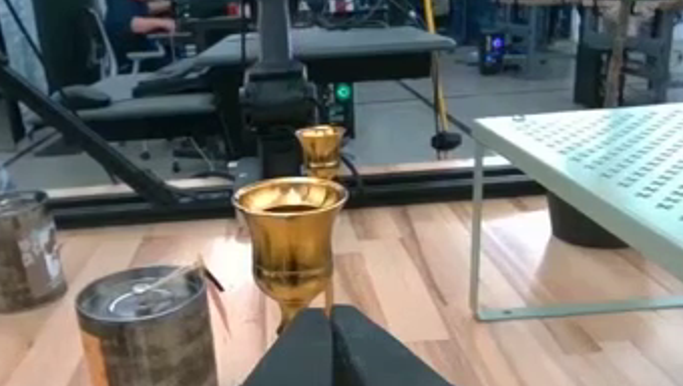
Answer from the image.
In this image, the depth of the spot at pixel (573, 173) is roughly 13 in.
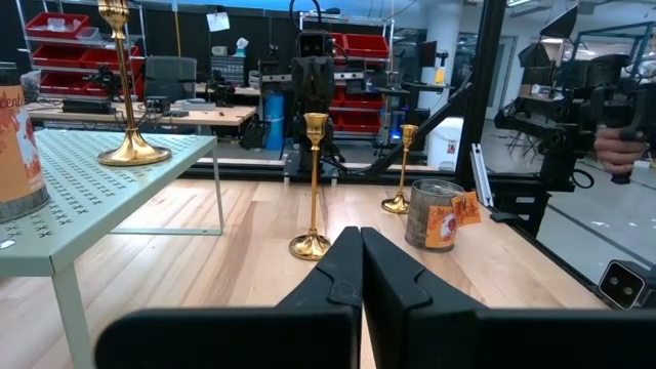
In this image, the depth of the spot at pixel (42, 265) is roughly 7 in.
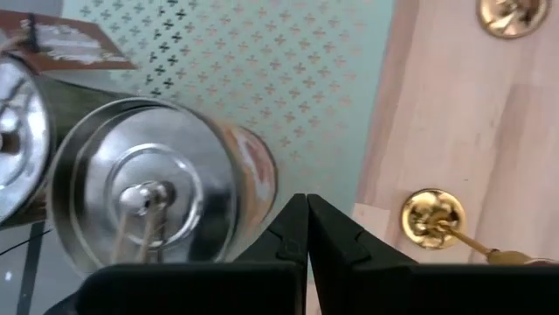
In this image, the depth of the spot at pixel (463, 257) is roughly 12 in.
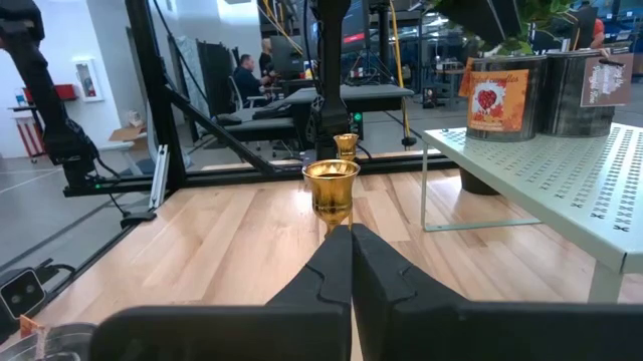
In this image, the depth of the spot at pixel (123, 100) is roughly 188 in.
